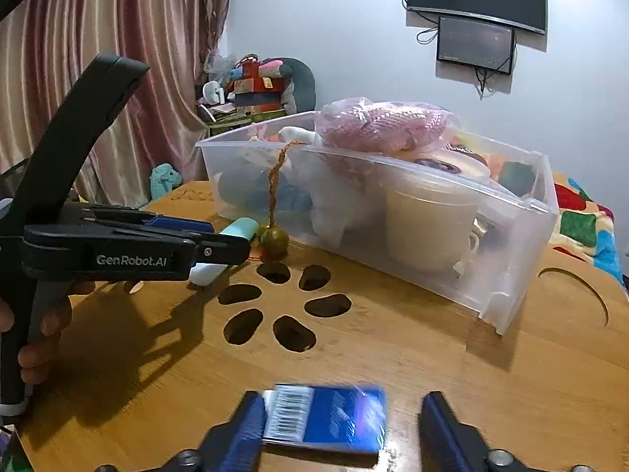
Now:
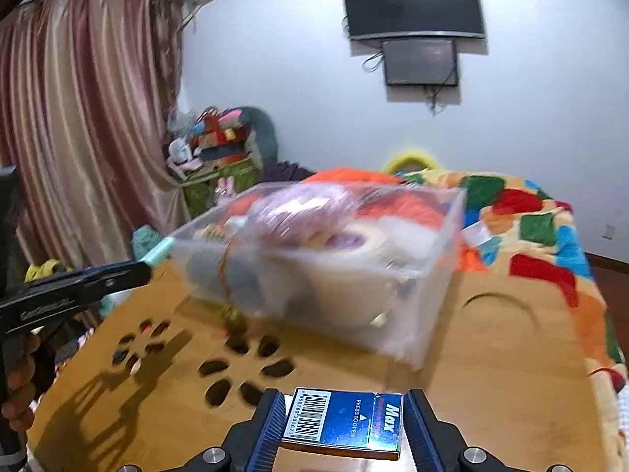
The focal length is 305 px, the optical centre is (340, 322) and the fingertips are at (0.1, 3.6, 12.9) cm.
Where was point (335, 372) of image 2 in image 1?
[401, 319]
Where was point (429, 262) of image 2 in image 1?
[547, 200]
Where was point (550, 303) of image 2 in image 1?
[615, 295]
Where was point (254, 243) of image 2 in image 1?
[325, 145]
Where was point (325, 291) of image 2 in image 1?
[403, 217]
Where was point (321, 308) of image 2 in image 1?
[390, 240]
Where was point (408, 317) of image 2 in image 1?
[500, 268]
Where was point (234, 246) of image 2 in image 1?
[294, 147]
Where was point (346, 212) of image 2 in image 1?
[446, 132]
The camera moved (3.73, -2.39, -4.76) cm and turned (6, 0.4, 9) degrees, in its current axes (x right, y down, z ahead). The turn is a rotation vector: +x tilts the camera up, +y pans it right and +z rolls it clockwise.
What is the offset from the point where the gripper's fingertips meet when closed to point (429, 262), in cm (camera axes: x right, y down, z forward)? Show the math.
In image 1: (547, 200)
Lens distortion: too large to triangulate
Depth by eye ≈ 15.9 cm
Right of the camera ≈ 4.9 cm
Down from the camera ≈ -3.3 cm
From the fingertips = (right, down, depth) - fingertips = (4.9, -3.3, 15.9) - (0.1, 3.6, 12.9) = (4.8, -6.9, 3.0) cm
If I closed now, would that point be between the fingertips? no
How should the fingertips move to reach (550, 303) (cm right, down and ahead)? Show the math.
In image 1: (615, 295)
Lens distortion: too large to triangulate
Depth by eye ≈ 23.9 cm
Right of the camera ≈ 20.0 cm
Down from the camera ≈ -1.9 cm
From the fingertips = (right, down, depth) - fingertips = (20.0, -1.9, 23.9) - (0.1, 3.6, 12.9) = (19.9, -5.5, 11.0) cm
If I closed now, would that point be between the fingertips? no
